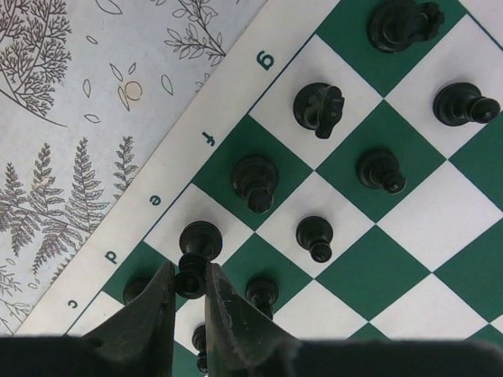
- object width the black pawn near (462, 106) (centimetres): 2.1
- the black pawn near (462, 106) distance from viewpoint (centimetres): 13.8
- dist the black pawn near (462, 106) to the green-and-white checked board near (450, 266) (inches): 2.9
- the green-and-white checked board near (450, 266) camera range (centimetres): 17.3
